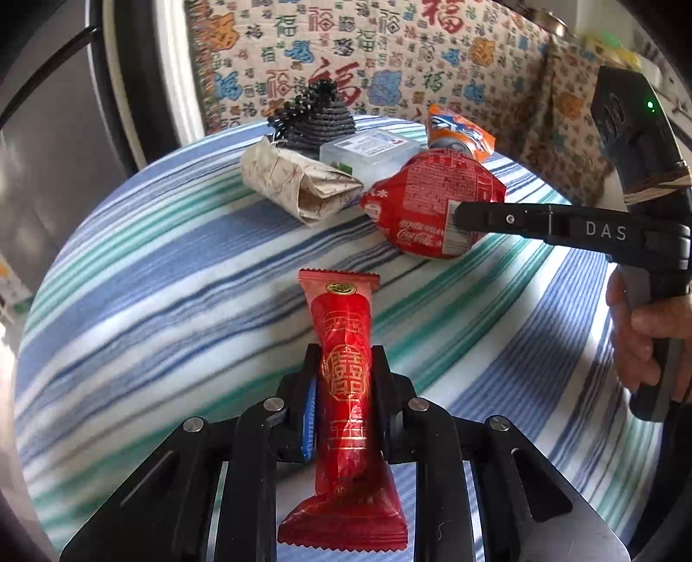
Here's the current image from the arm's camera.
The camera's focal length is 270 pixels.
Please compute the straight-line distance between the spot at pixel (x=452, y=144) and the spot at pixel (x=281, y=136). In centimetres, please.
16.4 centimetres.

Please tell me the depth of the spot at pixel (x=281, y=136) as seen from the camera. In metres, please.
0.178 metres.

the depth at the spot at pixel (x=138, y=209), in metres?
0.207 metres.

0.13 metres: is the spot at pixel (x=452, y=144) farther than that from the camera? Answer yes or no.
Yes.

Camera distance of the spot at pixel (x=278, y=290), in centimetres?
15.2 centimetres.

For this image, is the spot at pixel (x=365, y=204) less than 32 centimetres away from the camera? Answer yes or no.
Yes.

